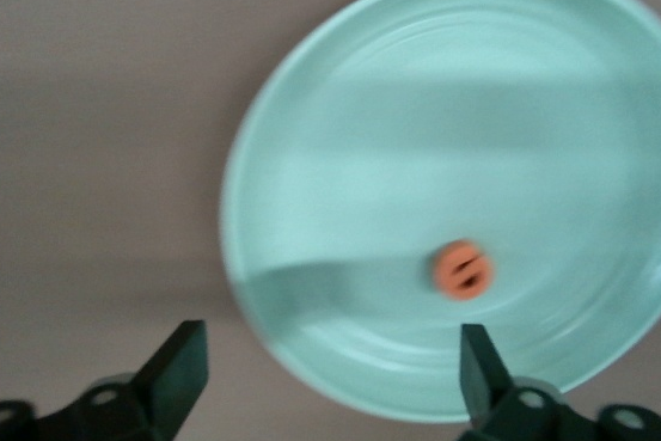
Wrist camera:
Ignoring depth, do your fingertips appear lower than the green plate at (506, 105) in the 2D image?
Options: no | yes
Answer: yes
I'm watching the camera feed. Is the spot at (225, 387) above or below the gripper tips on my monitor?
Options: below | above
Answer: below
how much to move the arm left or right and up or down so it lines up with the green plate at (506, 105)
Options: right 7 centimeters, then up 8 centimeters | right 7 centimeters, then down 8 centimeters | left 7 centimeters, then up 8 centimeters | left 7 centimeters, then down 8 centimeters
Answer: right 7 centimeters, then up 8 centimeters
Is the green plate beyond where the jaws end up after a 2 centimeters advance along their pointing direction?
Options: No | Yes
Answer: Yes
